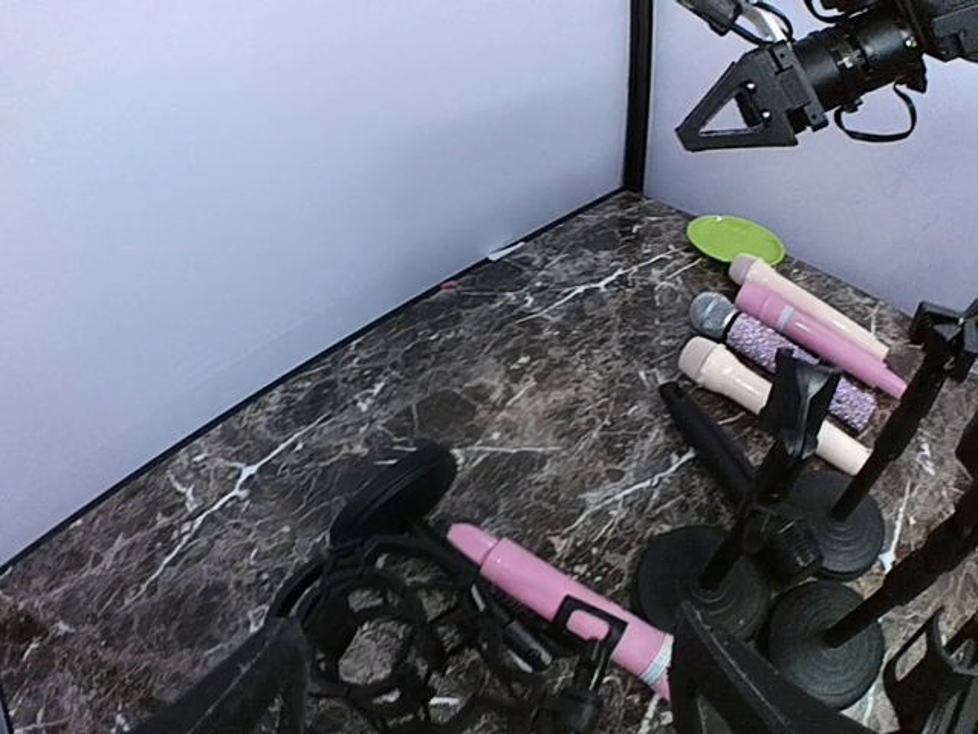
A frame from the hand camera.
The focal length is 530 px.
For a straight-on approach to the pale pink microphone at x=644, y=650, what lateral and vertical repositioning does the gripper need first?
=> I'd say 10.4 centimetres to the right and 19.4 centimetres down.
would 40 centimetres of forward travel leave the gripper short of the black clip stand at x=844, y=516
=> Nope
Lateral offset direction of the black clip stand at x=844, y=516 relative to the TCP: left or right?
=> Right.
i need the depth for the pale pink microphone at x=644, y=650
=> About 29.0 centimetres.
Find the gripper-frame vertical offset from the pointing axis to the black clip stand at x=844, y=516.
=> The up/down move of the end effector in its own frame that lines it up with the black clip stand at x=844, y=516 is 16.7 centimetres down.
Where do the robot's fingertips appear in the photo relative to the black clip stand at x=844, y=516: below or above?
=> The robot's fingertips appear below the black clip stand at x=844, y=516 in the photo.
